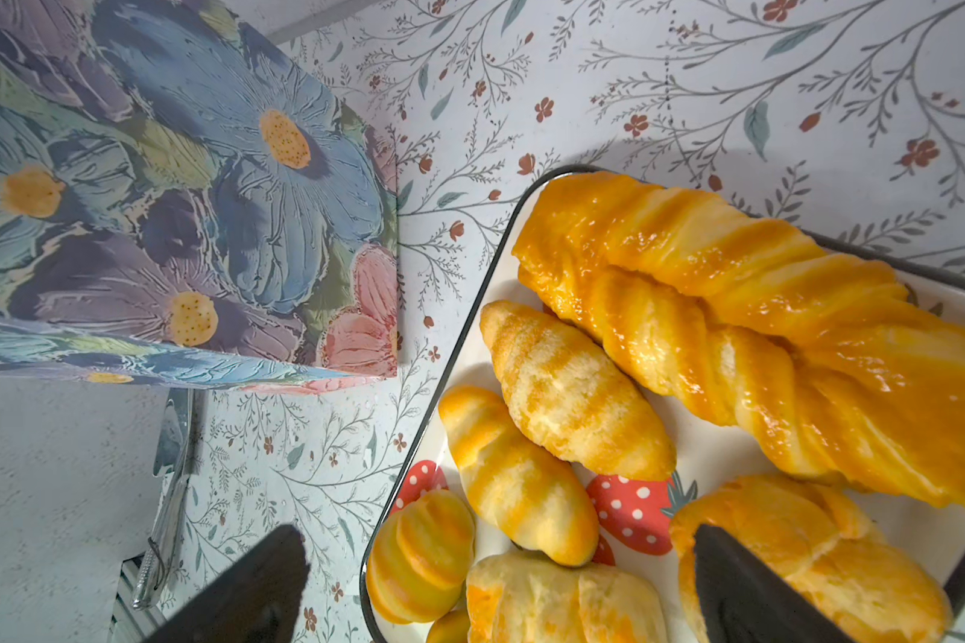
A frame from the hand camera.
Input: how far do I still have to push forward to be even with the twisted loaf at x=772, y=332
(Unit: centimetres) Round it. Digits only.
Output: 10
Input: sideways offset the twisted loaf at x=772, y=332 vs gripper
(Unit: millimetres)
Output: 121 to the right
